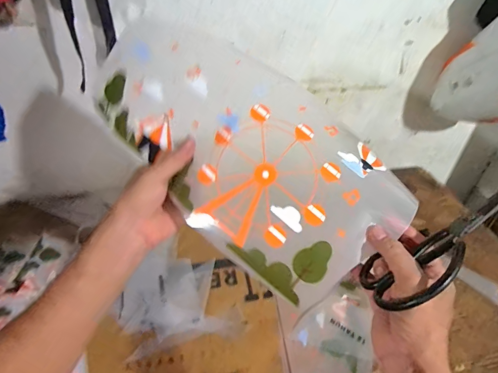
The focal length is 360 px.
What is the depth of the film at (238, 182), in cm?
41.4
